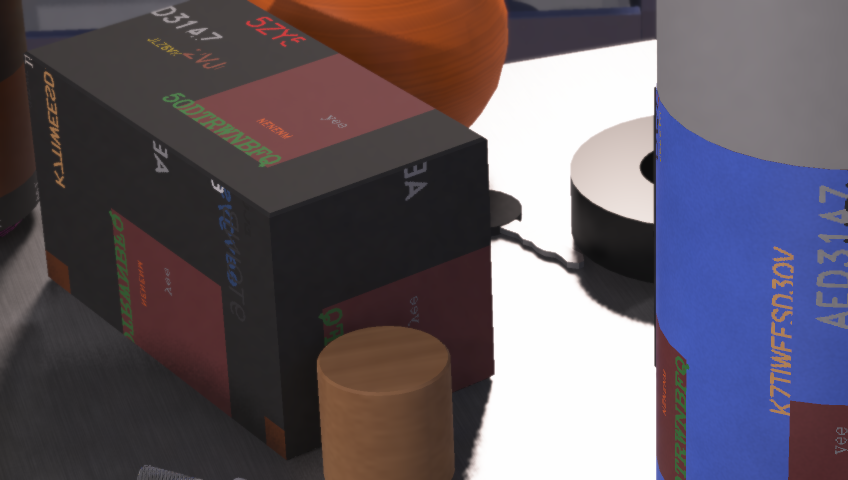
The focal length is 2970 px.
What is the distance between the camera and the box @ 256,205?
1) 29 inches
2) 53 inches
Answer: 1
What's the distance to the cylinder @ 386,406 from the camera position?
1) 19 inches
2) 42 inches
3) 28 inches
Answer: 3
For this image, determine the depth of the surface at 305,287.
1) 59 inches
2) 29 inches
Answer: 2
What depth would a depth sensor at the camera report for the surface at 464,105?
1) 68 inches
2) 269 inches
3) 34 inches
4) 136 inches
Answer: 3
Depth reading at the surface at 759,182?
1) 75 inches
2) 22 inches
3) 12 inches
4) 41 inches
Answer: 2
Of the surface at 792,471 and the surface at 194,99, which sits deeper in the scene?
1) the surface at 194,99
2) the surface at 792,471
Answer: 1
